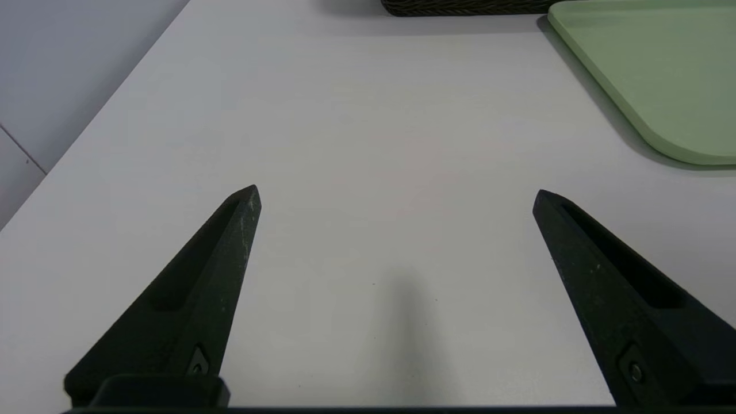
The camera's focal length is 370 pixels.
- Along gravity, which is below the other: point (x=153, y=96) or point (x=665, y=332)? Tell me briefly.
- Point (x=153, y=96) is lower.
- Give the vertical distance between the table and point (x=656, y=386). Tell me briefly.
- It's 9.3 cm up.
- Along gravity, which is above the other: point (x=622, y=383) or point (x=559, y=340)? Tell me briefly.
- It's point (x=622, y=383).
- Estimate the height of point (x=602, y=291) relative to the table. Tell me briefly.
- It's 9.1 cm up.
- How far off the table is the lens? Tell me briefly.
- The camera is at 17.1 cm.
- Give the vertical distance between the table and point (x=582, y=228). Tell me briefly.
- It's 9.2 cm up.
